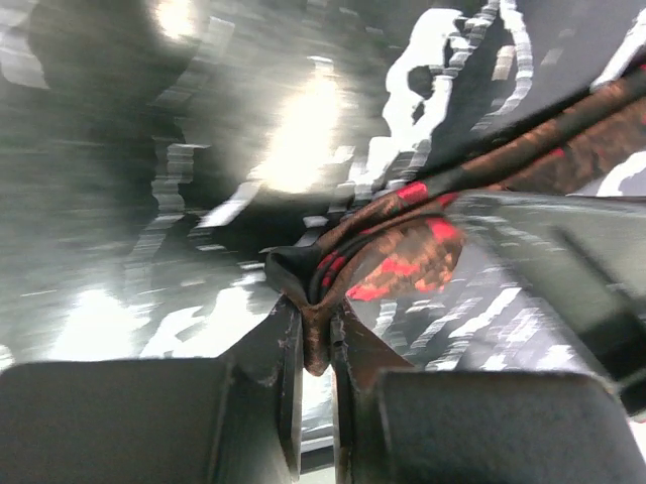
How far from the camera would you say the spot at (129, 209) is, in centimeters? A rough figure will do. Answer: approximately 11 cm
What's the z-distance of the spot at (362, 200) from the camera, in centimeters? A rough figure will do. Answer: approximately 14 cm
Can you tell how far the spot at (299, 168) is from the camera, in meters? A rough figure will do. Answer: approximately 0.13 m
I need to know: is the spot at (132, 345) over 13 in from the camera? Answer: no
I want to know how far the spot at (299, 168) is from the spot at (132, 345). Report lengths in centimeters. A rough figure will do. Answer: approximately 8 cm
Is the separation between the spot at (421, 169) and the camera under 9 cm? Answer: no
